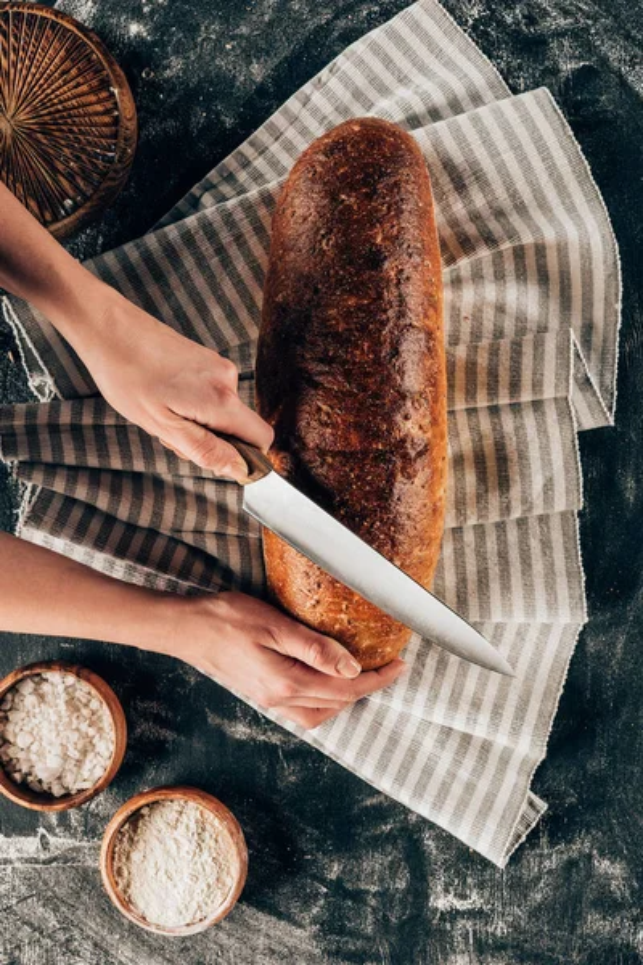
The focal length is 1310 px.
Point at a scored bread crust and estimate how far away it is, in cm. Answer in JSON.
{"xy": [357, 369], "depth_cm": 83.5}
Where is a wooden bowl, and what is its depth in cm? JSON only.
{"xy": [172, 796], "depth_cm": 95.2}
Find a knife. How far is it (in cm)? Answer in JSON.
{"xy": [356, 562], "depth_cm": 80.1}
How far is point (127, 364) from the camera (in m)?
0.789
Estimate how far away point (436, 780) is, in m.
0.944
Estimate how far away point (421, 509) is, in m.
0.848
